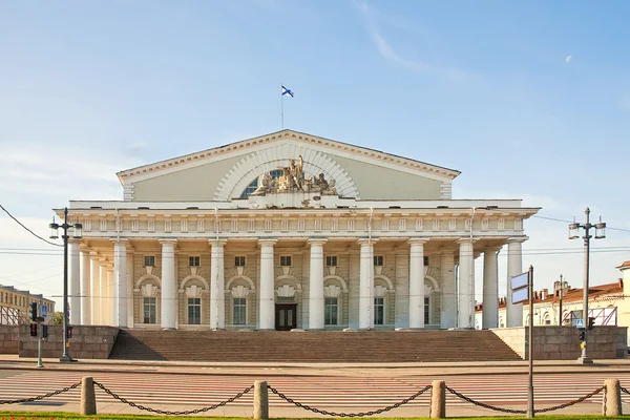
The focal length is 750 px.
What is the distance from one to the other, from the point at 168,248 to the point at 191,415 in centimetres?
3607

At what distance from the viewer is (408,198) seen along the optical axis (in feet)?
191

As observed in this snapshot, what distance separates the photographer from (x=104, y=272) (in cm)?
6391

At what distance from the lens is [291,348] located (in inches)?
1795

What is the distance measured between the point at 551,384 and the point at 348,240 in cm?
2873

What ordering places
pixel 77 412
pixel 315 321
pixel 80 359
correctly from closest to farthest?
pixel 77 412, pixel 80 359, pixel 315 321

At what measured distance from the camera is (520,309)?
177 feet

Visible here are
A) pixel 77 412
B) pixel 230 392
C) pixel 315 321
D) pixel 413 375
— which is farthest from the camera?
pixel 315 321

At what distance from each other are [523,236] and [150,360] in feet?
90.3

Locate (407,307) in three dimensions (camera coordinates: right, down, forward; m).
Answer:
(7.26, 7.59, 58.69)

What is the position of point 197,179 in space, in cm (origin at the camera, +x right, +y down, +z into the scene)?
(-903, -239, 5797)

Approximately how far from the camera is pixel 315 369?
37.0 m

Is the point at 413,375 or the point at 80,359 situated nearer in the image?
the point at 413,375

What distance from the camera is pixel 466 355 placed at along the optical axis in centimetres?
4406

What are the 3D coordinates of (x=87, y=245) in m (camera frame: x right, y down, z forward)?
(-17.09, 2.65, 56.50)

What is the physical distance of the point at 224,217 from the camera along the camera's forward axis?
5412cm

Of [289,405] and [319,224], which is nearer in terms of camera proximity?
[289,405]

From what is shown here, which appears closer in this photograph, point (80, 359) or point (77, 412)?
point (77, 412)

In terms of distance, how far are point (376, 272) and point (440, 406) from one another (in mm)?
40836

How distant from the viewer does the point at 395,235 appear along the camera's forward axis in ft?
178

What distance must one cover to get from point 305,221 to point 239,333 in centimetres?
1003

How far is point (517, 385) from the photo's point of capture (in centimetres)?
2780

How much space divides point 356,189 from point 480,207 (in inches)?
386
